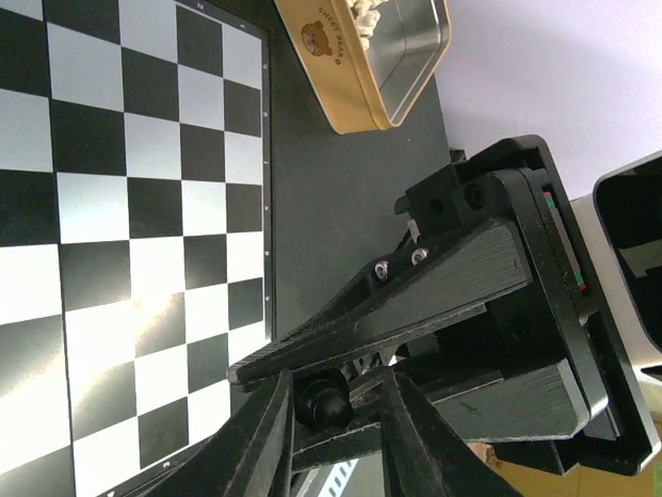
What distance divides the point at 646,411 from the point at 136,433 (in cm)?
22.7

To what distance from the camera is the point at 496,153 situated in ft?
0.412

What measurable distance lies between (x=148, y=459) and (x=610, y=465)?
219 millimetres

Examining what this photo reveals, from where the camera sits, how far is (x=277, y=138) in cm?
31.7

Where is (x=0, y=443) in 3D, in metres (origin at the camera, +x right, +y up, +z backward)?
(-0.137, -0.081, -0.173)

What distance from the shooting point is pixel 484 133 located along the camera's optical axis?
630 millimetres

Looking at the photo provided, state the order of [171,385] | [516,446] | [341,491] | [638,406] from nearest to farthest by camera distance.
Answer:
[638,406] → [516,446] → [171,385] → [341,491]

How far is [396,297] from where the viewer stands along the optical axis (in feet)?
0.332

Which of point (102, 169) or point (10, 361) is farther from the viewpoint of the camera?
point (102, 169)

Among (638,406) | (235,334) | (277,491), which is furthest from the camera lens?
(235,334)

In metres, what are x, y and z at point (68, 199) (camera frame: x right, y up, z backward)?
(-0.118, 0.022, -0.188)

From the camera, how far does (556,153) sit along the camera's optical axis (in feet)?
1.951

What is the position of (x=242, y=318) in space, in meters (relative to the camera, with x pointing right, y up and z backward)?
(-0.059, -0.046, -0.278)

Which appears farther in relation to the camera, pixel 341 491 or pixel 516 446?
pixel 341 491

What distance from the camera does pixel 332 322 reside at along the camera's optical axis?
0.105 m

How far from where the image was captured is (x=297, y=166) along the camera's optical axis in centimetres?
33.7

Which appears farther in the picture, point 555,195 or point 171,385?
point 171,385

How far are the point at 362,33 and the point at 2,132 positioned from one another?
0.960ft

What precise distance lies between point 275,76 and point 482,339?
0.835 feet

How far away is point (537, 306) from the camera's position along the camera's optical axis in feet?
0.359

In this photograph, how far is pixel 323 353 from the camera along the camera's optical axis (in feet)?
0.318

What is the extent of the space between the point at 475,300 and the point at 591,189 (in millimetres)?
615

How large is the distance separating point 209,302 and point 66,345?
8.0 cm
